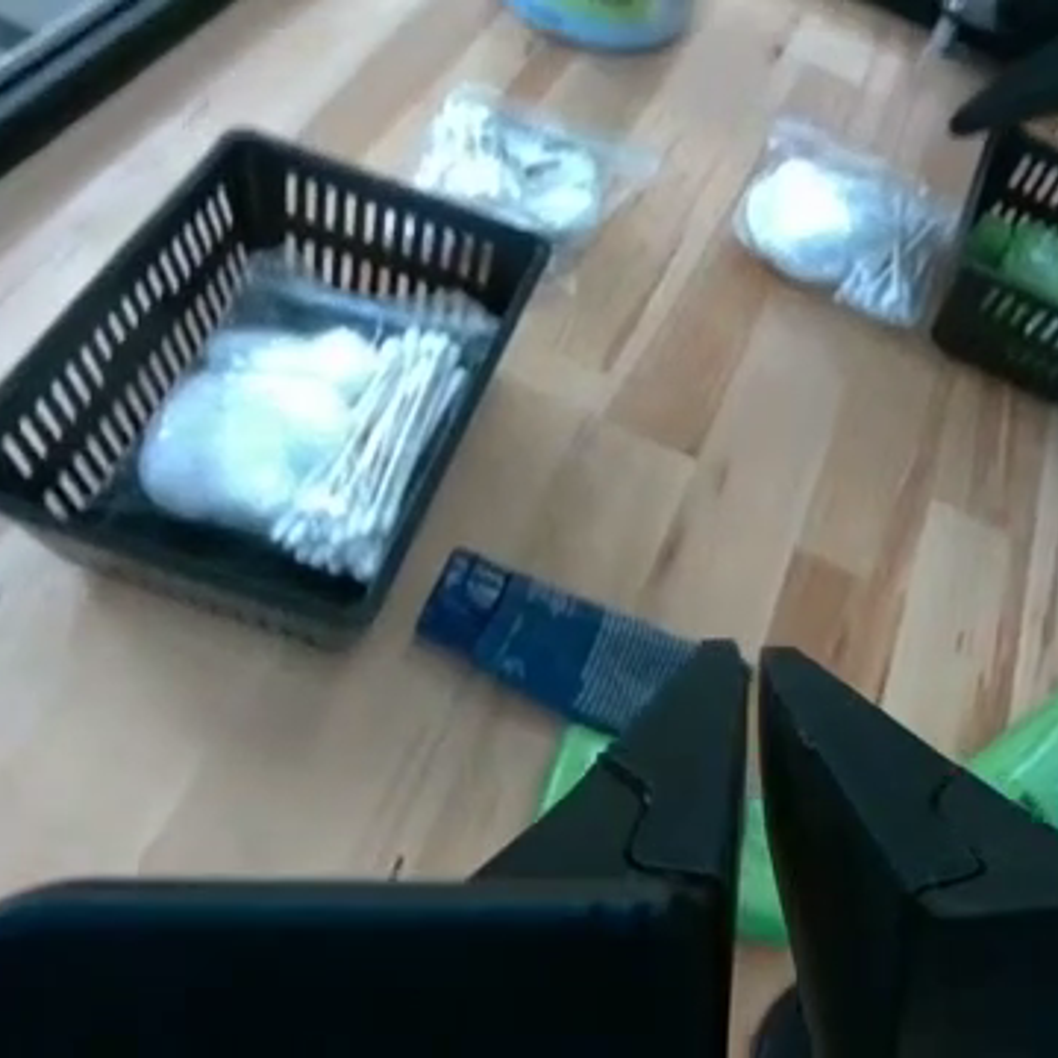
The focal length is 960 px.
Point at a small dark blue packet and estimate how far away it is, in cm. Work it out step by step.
Position in the image: (586, 659)
Edge pixels: (530, 698), (572, 595)
Size in the image = sqrt((572 - 530)**2 + (698 - 595)**2) = 111 px
Physical size ~ 3.3 cm
Distance = focal length * physical size / size in the image = 960 * 3.3 / 111 = 28.5 cm
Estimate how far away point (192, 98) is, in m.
0.39
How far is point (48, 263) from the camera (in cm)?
33.4
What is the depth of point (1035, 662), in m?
0.34
